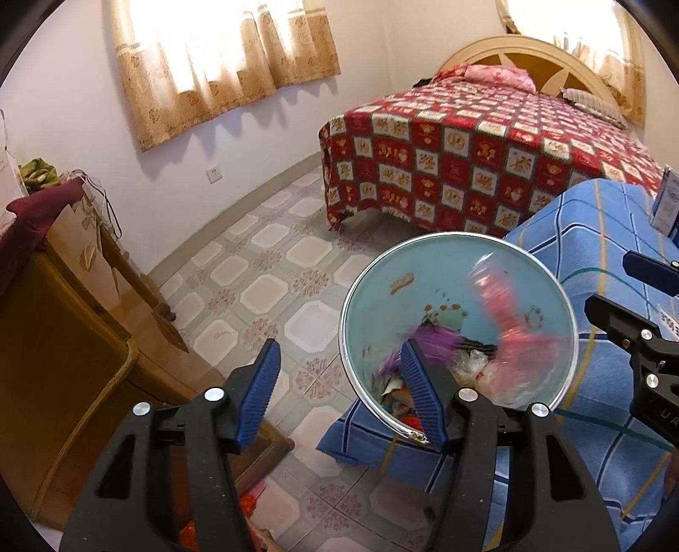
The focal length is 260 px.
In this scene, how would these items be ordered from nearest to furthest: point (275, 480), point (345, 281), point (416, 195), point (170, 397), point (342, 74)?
point (170, 397) → point (275, 480) → point (416, 195) → point (345, 281) → point (342, 74)

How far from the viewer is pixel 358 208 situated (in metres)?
1.063

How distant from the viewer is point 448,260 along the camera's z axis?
288 millimetres

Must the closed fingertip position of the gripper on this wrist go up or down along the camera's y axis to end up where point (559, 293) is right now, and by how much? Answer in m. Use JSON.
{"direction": "up", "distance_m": 0.021}

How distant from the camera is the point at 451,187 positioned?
0.752 metres

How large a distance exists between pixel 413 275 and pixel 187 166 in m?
1.422

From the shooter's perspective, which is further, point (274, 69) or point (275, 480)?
point (274, 69)

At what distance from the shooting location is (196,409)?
64 millimetres

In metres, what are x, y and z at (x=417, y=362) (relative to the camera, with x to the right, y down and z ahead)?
(0.030, 0.033, 0.096)

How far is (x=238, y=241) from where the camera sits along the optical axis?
1412mm

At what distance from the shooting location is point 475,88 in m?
1.149

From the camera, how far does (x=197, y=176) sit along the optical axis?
125.7 cm

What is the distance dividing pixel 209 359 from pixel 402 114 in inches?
44.23

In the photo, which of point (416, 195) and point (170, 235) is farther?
point (170, 235)

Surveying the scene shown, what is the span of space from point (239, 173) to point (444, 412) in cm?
170.4

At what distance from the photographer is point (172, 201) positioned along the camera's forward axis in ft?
3.912

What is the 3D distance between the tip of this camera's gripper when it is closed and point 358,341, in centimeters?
11.7

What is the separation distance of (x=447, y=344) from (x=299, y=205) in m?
1.401

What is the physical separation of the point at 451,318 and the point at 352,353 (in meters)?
0.213

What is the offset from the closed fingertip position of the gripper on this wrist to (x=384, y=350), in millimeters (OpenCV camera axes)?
(57, 57, 193)

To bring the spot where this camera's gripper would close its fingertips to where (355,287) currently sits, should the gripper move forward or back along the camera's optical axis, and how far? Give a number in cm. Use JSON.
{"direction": "forward", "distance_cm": 11.2}

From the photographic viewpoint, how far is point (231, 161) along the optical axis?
1391mm

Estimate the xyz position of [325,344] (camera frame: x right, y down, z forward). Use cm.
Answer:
(-4.9, 22.4, 88.6)

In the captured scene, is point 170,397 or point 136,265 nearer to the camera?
point 170,397

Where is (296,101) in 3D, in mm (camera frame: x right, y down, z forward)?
(-306, -1262, 1538)

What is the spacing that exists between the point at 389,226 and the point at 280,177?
94.1cm

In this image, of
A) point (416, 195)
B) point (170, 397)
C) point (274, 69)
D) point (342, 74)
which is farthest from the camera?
point (342, 74)
